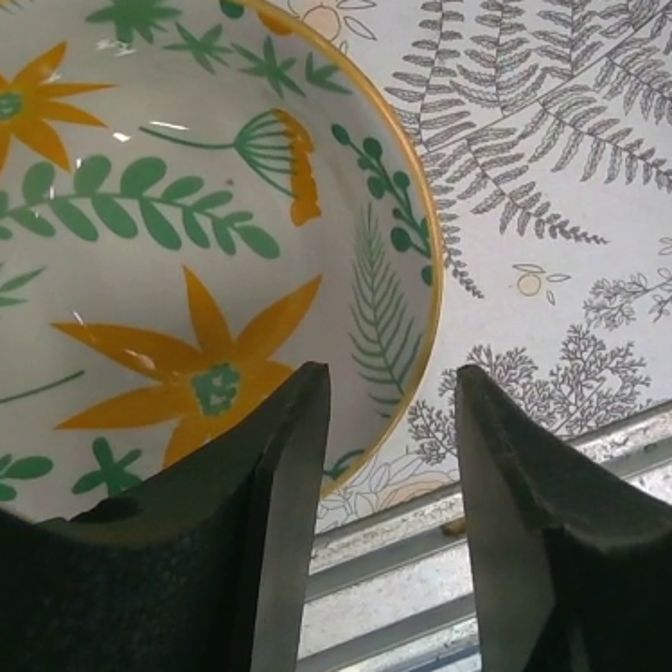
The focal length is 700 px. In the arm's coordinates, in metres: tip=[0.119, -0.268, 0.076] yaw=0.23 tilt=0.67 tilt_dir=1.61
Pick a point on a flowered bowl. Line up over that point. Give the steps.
Flowered bowl: pixel (124, 198)
Where the gripper would land: (384, 373)
Offset right in the picture ≈ -0.061 m
Offset up in the picture ≈ 0.036 m
Picture right, in the arm's axes = (cos(yaw), sin(yaw)) = (cos(0.23), sin(0.23)) = (0.974, 0.228)
Picture up, in the arm's axes = (-sin(yaw), cos(yaw)) = (-0.228, 0.974)
Move = offset right * picture right + offset up * picture up = -0.061 * (0.974, 0.228) + 0.036 * (-0.228, 0.974) = (-0.068, 0.021) m
Goal = tip + move = (0.119, -0.268) + (-0.068, 0.021) = (0.051, -0.247) m
Distance to move = sqrt((-0.068)^2 + 0.021^2) = 0.071 m
Lined up before moving (within 0.02 m)? 0.071 >= 0.02, so no
